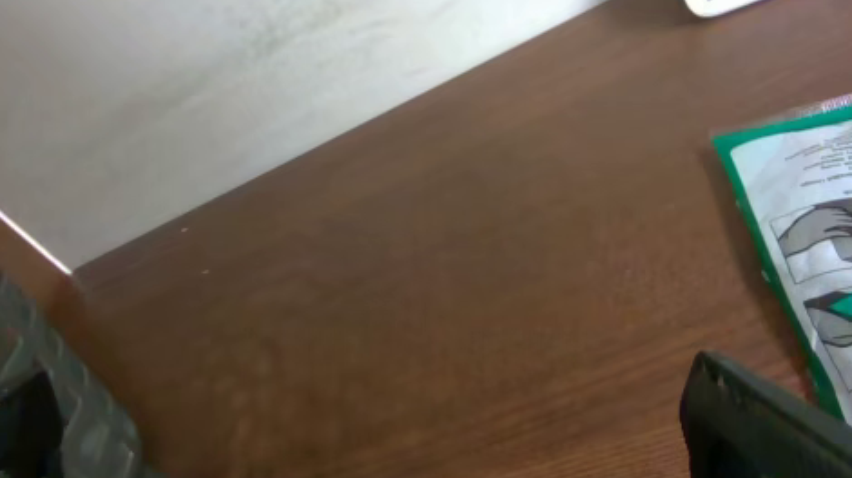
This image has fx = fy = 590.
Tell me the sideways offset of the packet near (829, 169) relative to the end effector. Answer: 21.4 centimetres right
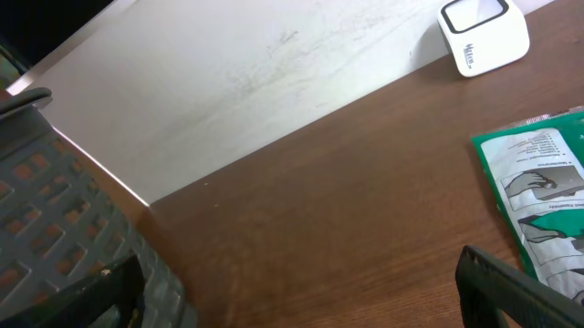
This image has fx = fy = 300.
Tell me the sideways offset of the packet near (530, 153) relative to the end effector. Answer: 21.4 centimetres right
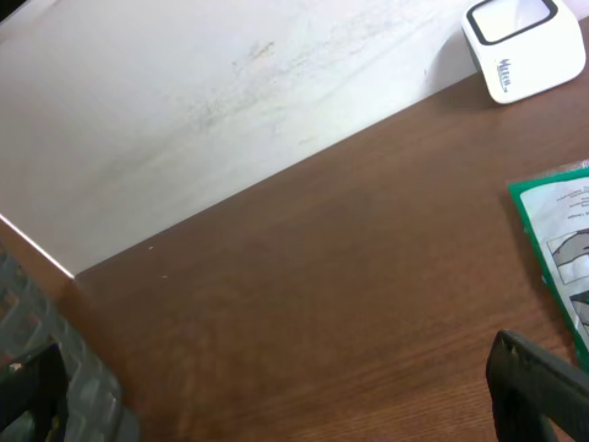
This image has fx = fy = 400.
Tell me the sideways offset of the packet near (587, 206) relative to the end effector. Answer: 21.4 centimetres right
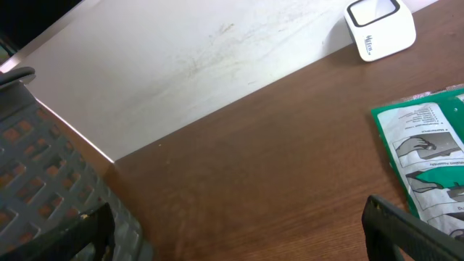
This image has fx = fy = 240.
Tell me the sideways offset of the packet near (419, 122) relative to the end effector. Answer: 21.2 centimetres right
